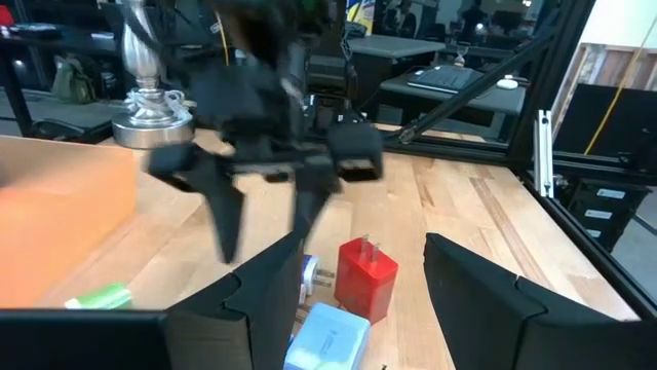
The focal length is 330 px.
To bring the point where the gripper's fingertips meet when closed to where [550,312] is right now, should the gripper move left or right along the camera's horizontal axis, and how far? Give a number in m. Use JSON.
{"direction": "right", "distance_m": 0.029}

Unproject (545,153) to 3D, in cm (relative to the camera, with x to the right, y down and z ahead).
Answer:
(36.1, -5.8, 55.7)

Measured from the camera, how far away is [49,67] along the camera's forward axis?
3363 mm

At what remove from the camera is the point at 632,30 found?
2789 millimetres

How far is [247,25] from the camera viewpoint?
22.1 centimetres

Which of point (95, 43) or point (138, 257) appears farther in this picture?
point (95, 43)

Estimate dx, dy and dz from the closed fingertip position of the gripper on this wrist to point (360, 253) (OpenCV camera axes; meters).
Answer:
(0.014, 0.034, 0.162)

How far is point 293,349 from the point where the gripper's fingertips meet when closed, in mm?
149

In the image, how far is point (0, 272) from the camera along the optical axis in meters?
0.236

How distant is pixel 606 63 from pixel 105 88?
486.9 cm

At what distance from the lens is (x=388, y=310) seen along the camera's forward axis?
0.295 metres

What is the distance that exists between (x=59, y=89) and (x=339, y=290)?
14.284 ft

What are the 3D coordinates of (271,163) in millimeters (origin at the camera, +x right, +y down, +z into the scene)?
(-46, -19, 257)

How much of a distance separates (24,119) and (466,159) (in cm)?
319.0

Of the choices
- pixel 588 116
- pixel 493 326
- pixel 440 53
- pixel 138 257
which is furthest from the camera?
pixel 588 116

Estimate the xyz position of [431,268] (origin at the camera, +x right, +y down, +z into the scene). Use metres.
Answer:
(0.029, 0.024, 0.097)

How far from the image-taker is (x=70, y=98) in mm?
3418

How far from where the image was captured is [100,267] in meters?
0.308

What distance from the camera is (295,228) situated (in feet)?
0.808

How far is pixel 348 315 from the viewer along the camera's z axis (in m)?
0.255

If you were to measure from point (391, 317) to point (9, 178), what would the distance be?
1.538 feet

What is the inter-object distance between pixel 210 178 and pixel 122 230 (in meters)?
0.177

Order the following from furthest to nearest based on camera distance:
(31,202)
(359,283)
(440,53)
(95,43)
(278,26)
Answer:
(95,43)
(440,53)
(31,202)
(359,283)
(278,26)

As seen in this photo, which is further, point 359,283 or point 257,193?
point 257,193

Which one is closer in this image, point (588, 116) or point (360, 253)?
point (360, 253)

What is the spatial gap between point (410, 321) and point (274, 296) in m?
0.248

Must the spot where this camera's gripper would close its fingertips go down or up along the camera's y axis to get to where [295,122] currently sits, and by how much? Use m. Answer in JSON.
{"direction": "up", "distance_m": 0.066}
